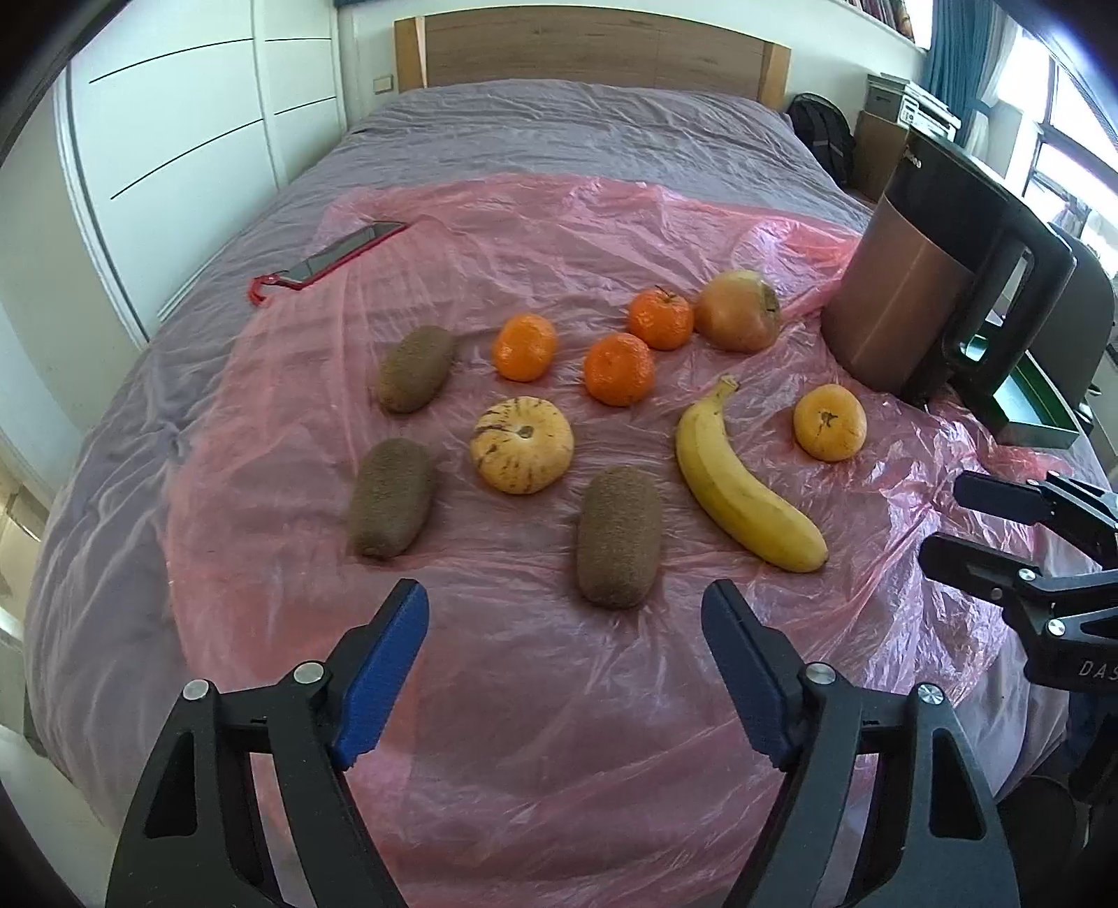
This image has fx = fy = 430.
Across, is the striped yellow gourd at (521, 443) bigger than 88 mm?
no

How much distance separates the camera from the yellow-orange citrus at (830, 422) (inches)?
9.2 in, roughly.

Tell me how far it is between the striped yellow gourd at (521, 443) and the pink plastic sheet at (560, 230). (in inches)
They're about 10.0 in apart.

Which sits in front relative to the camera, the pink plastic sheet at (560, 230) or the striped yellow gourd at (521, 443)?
It looks like the striped yellow gourd is nearer.

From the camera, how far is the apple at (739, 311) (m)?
Estimated at 0.280 m.

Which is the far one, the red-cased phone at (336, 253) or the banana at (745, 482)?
The red-cased phone is the more distant one.

